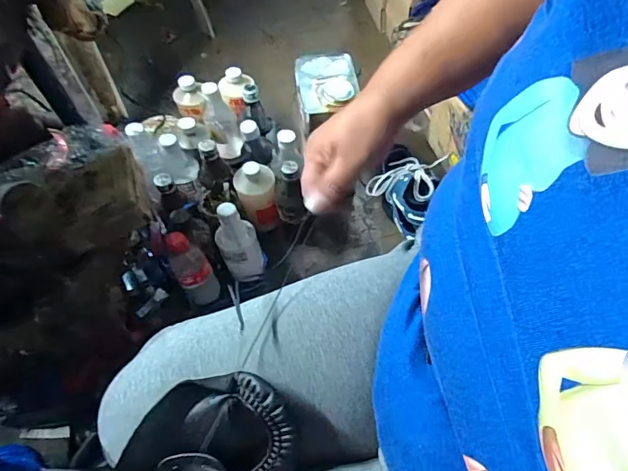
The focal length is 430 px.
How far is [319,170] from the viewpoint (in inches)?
15.03

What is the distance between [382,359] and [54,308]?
420mm

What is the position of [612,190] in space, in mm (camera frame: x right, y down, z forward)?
(94, -14, 129)

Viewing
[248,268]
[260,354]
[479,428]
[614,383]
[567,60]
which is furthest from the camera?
[248,268]

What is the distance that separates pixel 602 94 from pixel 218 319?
0.285 m

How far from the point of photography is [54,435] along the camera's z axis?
2.358 ft

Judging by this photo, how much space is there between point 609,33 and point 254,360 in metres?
0.261

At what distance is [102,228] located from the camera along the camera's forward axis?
1.750ft

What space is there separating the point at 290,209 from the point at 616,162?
699mm

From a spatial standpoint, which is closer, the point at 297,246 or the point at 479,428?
the point at 479,428

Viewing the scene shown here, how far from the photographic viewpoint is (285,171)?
76.4 centimetres

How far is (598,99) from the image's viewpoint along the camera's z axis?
0.140 meters

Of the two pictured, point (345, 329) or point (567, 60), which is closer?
point (567, 60)

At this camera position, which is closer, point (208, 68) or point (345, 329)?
point (345, 329)

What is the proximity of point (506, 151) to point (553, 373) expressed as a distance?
84mm

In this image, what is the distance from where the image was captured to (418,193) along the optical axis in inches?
33.41

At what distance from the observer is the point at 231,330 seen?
1.071 ft

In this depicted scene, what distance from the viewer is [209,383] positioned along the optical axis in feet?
0.942

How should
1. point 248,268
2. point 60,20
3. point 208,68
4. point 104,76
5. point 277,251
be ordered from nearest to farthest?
point 60,20
point 248,268
point 277,251
point 104,76
point 208,68

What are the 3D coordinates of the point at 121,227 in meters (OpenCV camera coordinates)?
(-0.223, -0.006, 0.541)

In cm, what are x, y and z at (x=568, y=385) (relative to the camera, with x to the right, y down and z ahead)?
(8.1, 4.8, 12.6)

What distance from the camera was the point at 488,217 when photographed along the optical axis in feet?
0.567

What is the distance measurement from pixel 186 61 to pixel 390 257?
3.515 ft
